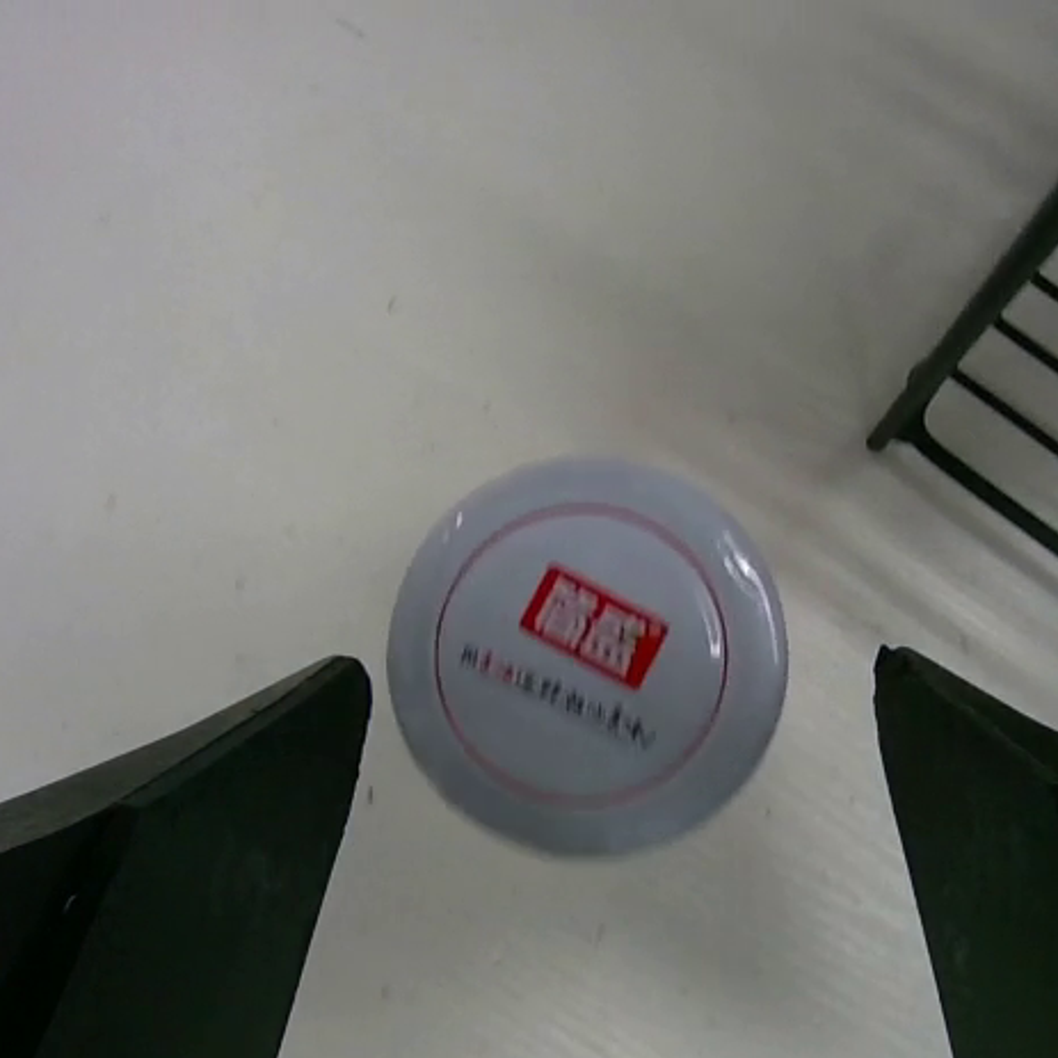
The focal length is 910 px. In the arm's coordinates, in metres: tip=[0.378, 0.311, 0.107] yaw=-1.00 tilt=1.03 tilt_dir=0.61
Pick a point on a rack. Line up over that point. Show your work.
Rack: pixel (1029, 261)
Where the gripper would land: (619, 671)
Error right in the image ≈ 0.082 m
Error up in the image ≈ 0.083 m
Image right, in the arm's axes = (cos(yaw), sin(yaw)) = (cos(-1.00), sin(-1.00)) = (0.540, -0.841)
Image up, in the arm's axes = (-sin(yaw), cos(yaw)) = (0.841, 0.540)
Move = error right * image right + error up * image up = 0.082 * (0.540, -0.841) + 0.083 * (0.841, 0.540) = (0.114, -0.024) m
New position = tip + move = (0.378, 0.311) + (0.114, -0.024) = (0.492, 0.287) m
Distance to move = sqrt(0.114^2 + (-0.024)^2) = 0.116 m
Lined up to begin with (within 0.02 m)? 0.116 >= 0.02, so no
